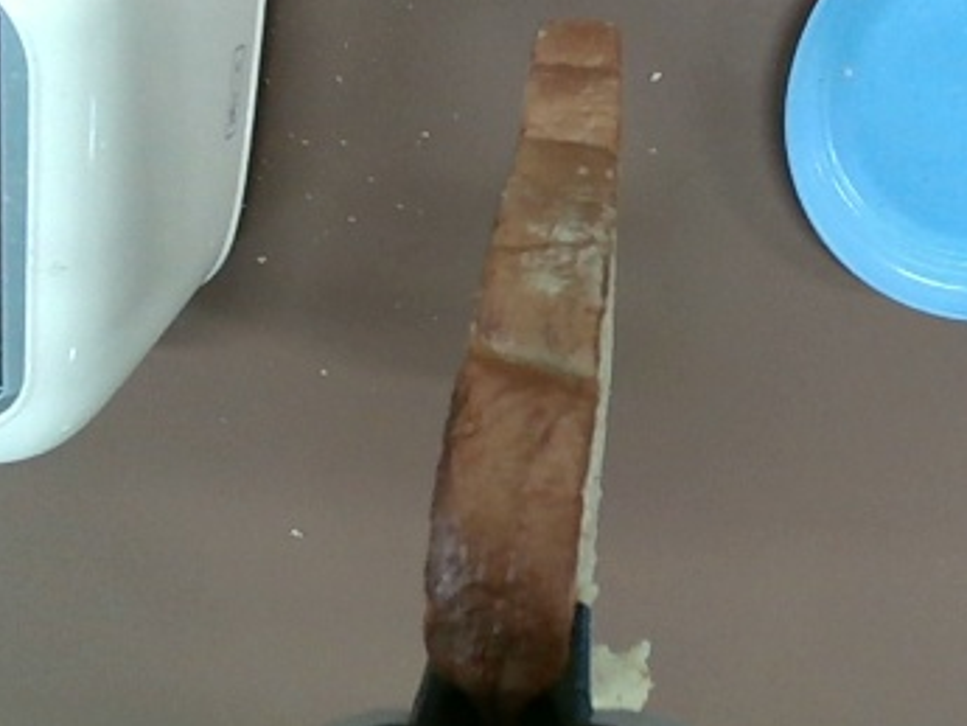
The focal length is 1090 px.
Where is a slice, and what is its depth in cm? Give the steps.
Location: (519, 477)
Opposite edges: (464, 362), (606, 372)
Size in the image = √((606 − 464)² + (372 − 362)²) = 142 px
Physical size ≈ 1.7 cm
Distance from the camera = focal length × physical size / size in the image = 1090 × 1.7 / 142 = 13.0 cm
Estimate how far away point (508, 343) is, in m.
0.132
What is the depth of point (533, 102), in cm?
16.6
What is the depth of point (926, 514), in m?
0.559
